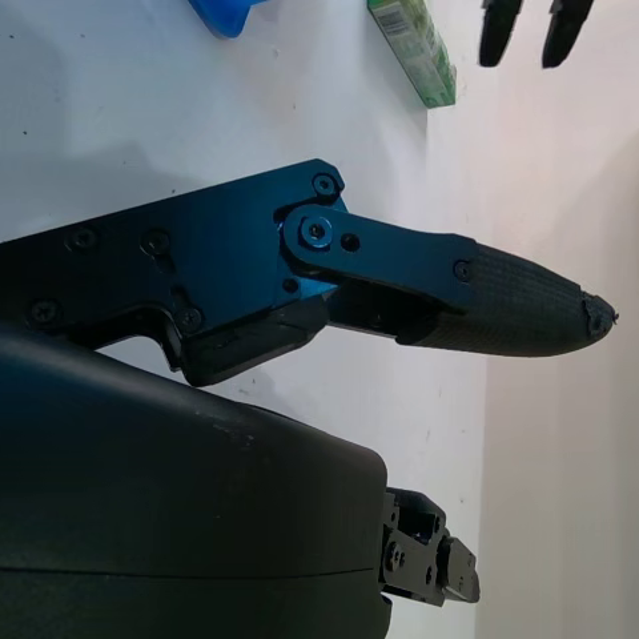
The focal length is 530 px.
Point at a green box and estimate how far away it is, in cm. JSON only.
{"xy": [404, 20], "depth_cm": 36.4}
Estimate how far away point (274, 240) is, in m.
0.084
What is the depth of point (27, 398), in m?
0.052
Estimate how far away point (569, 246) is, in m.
0.670
